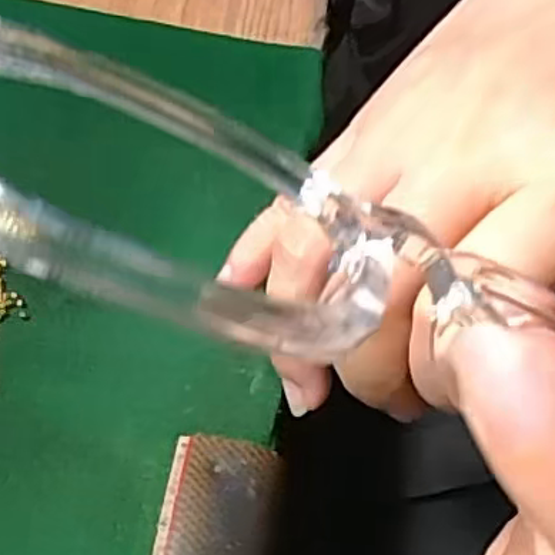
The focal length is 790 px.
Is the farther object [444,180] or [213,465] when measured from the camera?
[213,465]

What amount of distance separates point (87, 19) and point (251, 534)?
247 mm

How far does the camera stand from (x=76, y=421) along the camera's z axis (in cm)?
25.5

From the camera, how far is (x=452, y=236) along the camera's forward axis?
6.63 inches

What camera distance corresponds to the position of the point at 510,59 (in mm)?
175

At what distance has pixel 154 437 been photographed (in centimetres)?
25.9

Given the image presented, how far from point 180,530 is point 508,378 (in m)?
0.176

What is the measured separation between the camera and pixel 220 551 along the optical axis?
0.238 meters

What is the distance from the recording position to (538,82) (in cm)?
17.0

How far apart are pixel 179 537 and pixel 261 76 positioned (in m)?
0.213

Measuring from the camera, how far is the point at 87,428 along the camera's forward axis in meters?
0.255

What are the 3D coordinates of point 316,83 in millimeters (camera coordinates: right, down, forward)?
(15, -83, 368)

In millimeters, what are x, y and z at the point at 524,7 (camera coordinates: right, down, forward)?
(50, -55, 187)

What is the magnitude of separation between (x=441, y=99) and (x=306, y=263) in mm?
43

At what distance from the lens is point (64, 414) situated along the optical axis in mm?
256

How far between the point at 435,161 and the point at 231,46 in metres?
0.222

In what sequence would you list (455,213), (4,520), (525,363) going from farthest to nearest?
(4,520) → (455,213) → (525,363)

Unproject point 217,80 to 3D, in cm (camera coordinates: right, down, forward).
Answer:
(-2.8, -8.6, 36.3)

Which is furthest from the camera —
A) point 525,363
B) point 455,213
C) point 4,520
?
point 4,520

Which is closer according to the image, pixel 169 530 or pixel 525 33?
pixel 525 33

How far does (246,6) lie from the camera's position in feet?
1.271

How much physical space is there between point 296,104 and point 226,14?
0.203 feet

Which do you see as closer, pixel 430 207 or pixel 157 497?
pixel 430 207
